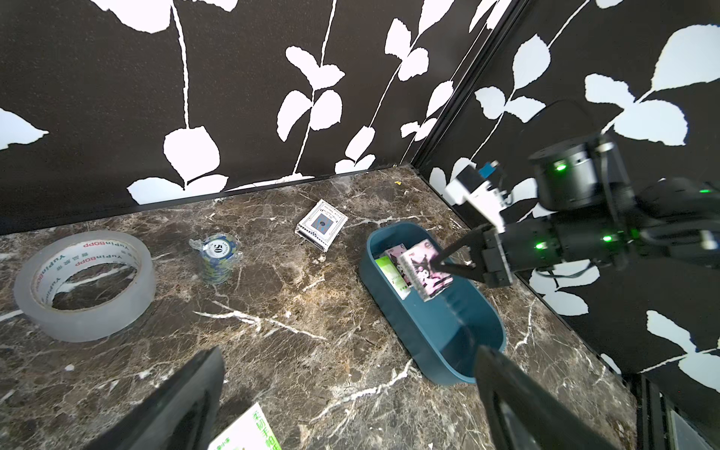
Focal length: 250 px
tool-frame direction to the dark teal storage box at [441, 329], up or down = down
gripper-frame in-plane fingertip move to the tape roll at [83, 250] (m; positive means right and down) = [-0.30, 0.07]
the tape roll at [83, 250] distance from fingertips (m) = 0.35
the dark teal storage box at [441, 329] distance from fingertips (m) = 0.40
